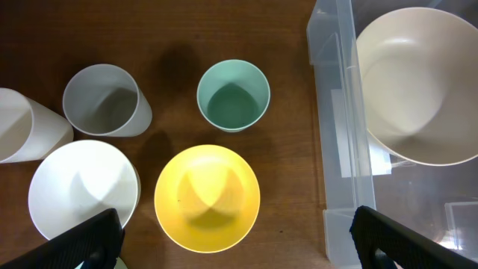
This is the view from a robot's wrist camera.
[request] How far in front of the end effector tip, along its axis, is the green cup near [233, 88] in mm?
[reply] 250mm
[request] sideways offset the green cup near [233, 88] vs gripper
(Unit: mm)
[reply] 8mm to the left
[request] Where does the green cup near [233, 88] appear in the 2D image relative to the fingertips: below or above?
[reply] above
